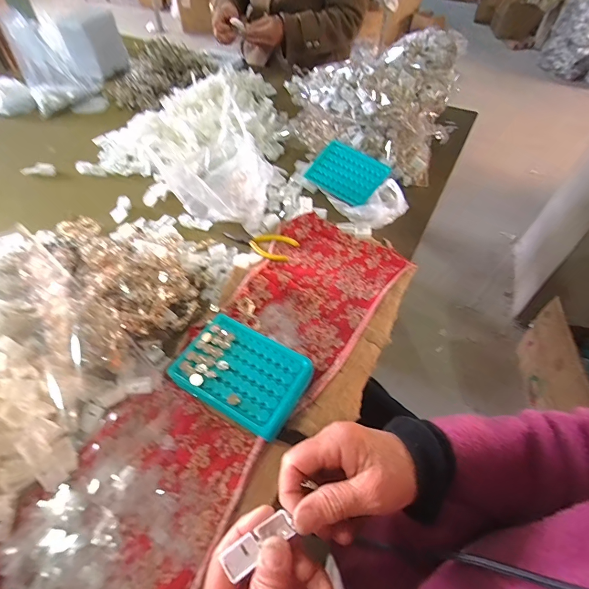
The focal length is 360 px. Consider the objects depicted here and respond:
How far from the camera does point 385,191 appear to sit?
24.54 inches

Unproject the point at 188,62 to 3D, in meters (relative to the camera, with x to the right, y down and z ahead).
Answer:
(-0.269, -0.588, 0.914)

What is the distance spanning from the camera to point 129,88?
904mm

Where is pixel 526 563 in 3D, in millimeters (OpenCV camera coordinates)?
(163, 189, 253)

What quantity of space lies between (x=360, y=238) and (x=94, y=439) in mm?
443

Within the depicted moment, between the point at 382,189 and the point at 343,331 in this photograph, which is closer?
the point at 343,331

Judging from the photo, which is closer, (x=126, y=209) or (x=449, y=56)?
(x=126, y=209)

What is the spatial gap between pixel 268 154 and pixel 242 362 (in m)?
0.492

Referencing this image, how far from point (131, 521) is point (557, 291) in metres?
1.295

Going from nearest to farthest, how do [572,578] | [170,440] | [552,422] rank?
[572,578] → [552,422] → [170,440]

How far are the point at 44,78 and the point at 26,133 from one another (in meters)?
0.167

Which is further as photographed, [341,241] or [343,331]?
[341,241]

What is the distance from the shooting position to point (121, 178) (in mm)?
693

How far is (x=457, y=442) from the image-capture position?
0.977 ft

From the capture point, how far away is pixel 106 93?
0.922 m

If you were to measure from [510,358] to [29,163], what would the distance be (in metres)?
1.447

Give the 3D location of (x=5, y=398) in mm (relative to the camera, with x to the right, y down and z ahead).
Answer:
(-288, 104, 360)

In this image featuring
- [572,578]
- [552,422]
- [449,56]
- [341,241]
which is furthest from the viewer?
[449,56]

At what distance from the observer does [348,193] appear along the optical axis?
25.06 inches

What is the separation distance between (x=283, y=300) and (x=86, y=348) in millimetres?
241

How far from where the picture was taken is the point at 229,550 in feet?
0.844

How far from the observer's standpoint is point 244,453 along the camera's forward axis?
0.370 metres

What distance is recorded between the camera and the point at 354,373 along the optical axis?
0.433 meters
